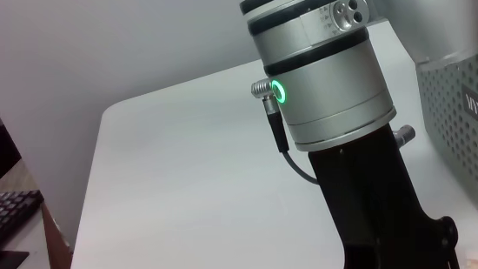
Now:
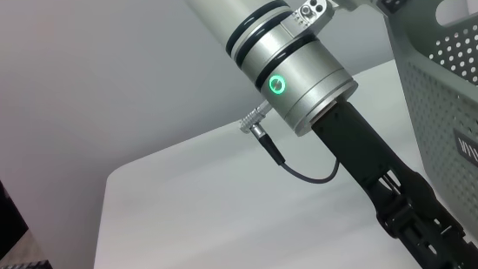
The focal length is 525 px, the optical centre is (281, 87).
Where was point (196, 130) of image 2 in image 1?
[195, 73]
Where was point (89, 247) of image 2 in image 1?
[82, 181]
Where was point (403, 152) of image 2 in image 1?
[404, 109]
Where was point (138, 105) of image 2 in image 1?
[138, 44]
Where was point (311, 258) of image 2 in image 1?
[303, 205]
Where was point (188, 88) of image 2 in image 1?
[189, 30]
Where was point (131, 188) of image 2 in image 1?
[127, 125]
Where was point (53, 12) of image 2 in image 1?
out of view
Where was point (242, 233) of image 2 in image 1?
[236, 177]
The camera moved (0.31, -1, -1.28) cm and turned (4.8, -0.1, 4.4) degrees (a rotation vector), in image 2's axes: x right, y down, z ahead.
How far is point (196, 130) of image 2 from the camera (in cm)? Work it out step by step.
Match in image 1: (195, 73)
Lens distortion: small
Corrected for the turn = (195, 73) rotated by (-4.8, 0.1, -4.4) degrees = (197, 124)
Shift in y = 124 − 130 = -6 px, too small to triangulate
Estimated depth ≈ 80.0 cm
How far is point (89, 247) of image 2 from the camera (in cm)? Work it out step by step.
Match in image 1: (82, 181)
Lens distortion: small
Corrected for the turn = (82, 181) rotated by (-4.8, 0.1, -4.4) degrees = (89, 242)
Shift in y = 242 − 247 = -5 px, too small to triangulate
Estimated depth ≈ 82.3 cm
